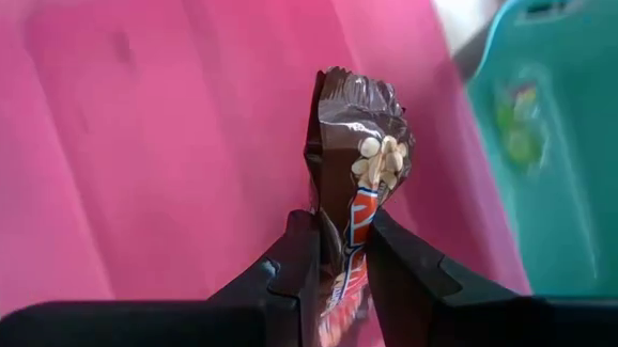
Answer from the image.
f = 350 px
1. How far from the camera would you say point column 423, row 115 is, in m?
The estimated depth of point column 423, row 115 from the camera is 0.179 metres.
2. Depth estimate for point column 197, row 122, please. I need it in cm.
The range from the camera to point column 197, row 122 is 18.7 centimetres.
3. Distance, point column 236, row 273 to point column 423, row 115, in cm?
A straight line from point column 236, row 273 to point column 423, row 115 would be 12.9 centimetres long.
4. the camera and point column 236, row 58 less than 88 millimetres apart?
no
